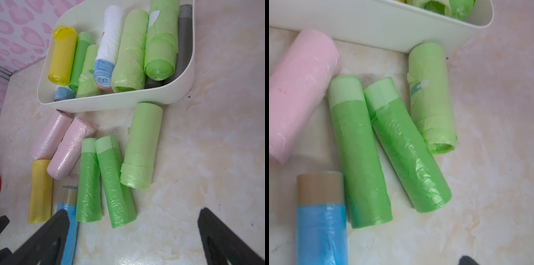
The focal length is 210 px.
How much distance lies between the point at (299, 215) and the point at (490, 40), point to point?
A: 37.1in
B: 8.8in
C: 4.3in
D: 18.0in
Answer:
D: 18.0in
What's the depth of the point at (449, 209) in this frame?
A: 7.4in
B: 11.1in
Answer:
B: 11.1in
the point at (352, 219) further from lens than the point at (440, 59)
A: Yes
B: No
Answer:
B: No
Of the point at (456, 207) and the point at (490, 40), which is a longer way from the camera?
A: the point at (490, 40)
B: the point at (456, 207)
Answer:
A: the point at (490, 40)
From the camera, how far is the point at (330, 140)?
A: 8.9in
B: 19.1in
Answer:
A: 8.9in
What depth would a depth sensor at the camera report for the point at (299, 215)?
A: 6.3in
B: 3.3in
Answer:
A: 6.3in
